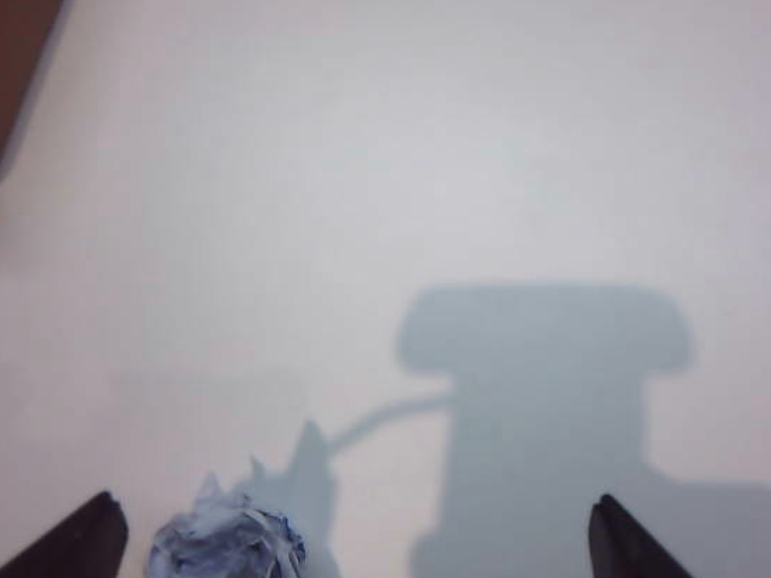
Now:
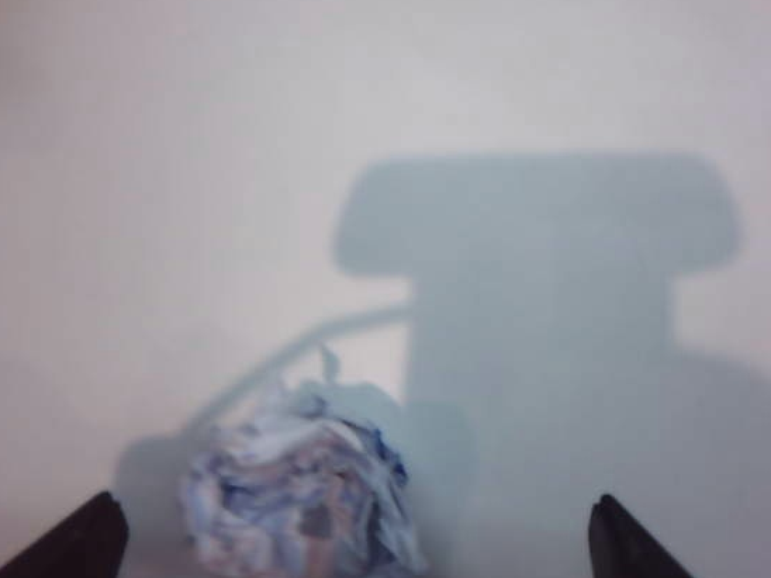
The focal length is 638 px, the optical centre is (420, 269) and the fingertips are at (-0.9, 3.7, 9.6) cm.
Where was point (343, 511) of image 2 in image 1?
[256, 575]
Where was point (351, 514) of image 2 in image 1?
[261, 576]
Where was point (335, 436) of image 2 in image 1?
[252, 521]
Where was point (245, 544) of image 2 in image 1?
out of view
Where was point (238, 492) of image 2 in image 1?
[184, 562]
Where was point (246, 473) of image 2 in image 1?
[189, 547]
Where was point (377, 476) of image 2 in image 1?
[281, 550]
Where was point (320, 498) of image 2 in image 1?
[240, 565]
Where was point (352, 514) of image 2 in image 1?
[262, 576]
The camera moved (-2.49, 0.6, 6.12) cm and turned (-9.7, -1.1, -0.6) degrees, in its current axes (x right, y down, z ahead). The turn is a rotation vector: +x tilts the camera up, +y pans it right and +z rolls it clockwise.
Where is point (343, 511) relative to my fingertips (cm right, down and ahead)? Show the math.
Match in image 1: (256, 575)
Lens distortion: small
Corrected for the turn = (256, 575) rotated by (9.7, 1.1, 0.6) degrees = (276, 448)
Disparity in x = 276 − 343 = -67 px
Pixels from centre = 276 − 420 = -144 px
Depth = (focal length × move right − pixels from centre × move ahead) / disparity = (638 × (-2.49) − (-144) × 6.12) / (-67) = (-1588.62 − (-881.28)) / (-67) = -707.34 / (-67) = 10.6 cm
Right of the camera = (x − centre x) × depth / focal length = (343 − 420) × 10.6 / 638 = -1.3 cm
Down from the camera = (y − centre y) × depth / focal length = (511 − 269) × 10.6 / 638 = 4.0 cm
Offset = (right, down, depth) − fingertips = (-1.3, 4.0, 10.6) − (-0.9, 3.7, 9.6) = (-0.4, 0.3, 1.0) cm
If I closed now, would that point be between the fingertips? maybe
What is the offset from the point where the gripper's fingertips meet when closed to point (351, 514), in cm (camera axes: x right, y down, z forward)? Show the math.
Match in image 1: (261, 576)
Lens distortion: small
Corrected for the turn = (261, 576) rotated by (9.7, 1.1, 0.6) degrees = (281, 449)
Disparity in x = 281 − 351 = -70 px
Pixels from centre = 281 − 420 = -139 px
Depth = (focal length × move right − pixels from centre × move ahead) / disparity = (638 × (-2.49) − (-139) × 6.12) / (-70) = (-1588.62 − (-850.68)) / (-70) = -737.94 / (-70) = 10.5 cm
Right of the camera = (x − centre x) × depth / focal length = (351 − 420) × 10.5 / 638 = -1.1 cm
Down from the camera = (y − centre y) × depth / focal length = (514 − 269) × 10.5 / 638 = 4.0 cm
Offset = (right, down, depth) − fingertips = (-1.1, 4.0, 10.5) − (-0.9, 3.7, 9.6) = (-0.2, 0.3, 0.9) cm
If I closed now, would that point be between the fingertips? maybe
